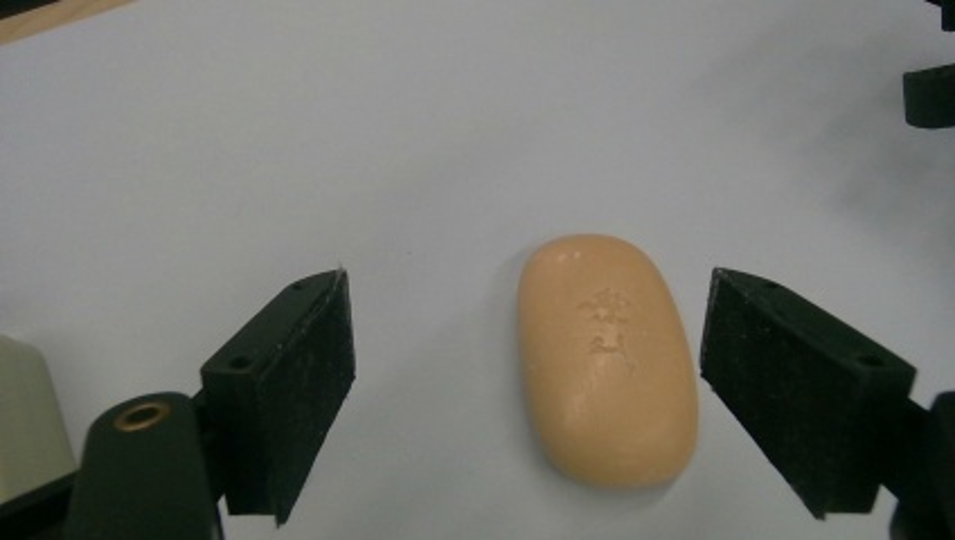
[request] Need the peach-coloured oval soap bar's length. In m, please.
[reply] 0.088
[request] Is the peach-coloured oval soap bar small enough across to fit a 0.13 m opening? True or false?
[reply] true
